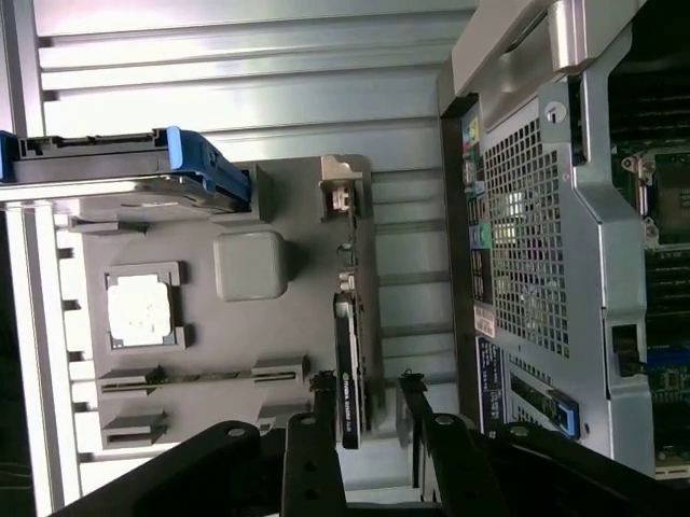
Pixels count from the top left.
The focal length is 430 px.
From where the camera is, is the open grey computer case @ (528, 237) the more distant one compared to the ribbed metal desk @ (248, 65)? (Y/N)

N

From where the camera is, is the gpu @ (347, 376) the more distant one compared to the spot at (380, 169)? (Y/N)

N

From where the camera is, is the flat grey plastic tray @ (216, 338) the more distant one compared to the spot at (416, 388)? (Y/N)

Y

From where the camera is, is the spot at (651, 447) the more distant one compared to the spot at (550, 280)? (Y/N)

N

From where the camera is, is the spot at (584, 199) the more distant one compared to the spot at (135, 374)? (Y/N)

N

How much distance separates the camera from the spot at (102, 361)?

31.6 centimetres

